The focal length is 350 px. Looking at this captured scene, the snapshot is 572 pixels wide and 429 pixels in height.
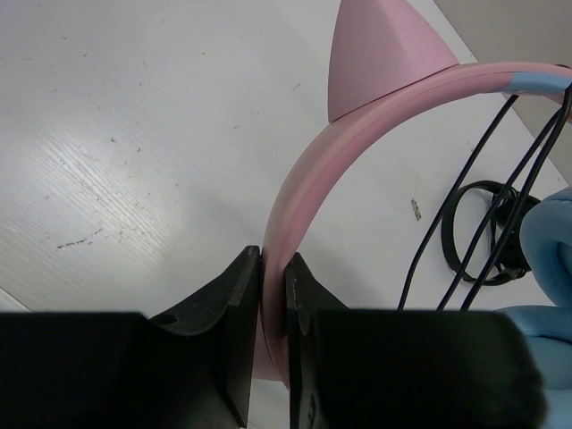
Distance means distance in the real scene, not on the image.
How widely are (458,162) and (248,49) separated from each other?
0.360 m

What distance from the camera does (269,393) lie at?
380 millimetres

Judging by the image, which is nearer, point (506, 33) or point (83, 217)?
point (83, 217)

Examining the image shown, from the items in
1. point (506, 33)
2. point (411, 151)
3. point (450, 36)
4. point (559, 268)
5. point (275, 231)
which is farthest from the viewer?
point (450, 36)

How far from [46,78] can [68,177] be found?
0.322 ft

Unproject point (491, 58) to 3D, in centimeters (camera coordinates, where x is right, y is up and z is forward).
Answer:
(34.6, 26.8, 58.5)

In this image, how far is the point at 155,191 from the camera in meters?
0.359

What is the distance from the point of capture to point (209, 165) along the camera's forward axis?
0.386 meters

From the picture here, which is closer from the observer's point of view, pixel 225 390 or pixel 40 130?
pixel 225 390

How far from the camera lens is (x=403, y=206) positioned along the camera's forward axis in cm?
49.1

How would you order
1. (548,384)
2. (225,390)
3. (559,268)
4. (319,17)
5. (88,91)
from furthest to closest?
(319,17) → (88,91) → (559,268) → (548,384) → (225,390)

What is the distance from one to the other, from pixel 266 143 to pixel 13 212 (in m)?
0.259

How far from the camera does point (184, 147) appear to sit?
1.238 feet

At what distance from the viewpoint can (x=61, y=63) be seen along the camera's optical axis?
1.111 feet

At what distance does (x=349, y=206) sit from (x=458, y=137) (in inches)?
9.67

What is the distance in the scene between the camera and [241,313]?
0.094m

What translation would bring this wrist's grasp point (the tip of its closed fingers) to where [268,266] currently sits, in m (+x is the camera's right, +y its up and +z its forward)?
(0.000, 0.000, -0.028)

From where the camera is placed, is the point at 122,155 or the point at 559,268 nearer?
the point at 559,268

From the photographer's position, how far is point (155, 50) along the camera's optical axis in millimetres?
378

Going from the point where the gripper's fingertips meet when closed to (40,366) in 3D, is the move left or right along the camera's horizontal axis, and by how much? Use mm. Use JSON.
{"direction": "left", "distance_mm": 16}

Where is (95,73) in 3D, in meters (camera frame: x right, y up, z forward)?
(-0.192, 0.145, 0.350)

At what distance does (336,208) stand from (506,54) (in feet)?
1.341

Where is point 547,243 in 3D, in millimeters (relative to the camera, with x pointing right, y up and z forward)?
(131, -13, 174)

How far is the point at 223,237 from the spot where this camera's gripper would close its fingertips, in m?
0.241

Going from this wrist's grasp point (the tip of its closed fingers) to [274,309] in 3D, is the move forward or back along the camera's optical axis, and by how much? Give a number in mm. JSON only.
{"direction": "back", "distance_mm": 26}

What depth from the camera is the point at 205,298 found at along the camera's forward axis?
0.304ft

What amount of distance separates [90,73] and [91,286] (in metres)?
0.210
